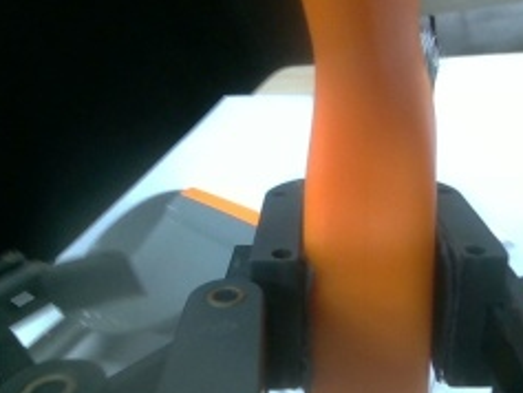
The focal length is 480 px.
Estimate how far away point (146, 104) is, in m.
1.049
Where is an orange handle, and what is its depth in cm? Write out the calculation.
Position in the image: (369, 217)
Edges: (305, 191), (433, 186)
Apparent span = sqrt((433 - 305)^2 + (191 - 186)^2) = 128 px
True span: about 2.1 cm
Depth = focal length * true span / apparent span = 480 * 2.1 / 128 = 7.9 cm
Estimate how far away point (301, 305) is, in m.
0.078
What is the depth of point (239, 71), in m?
1.308
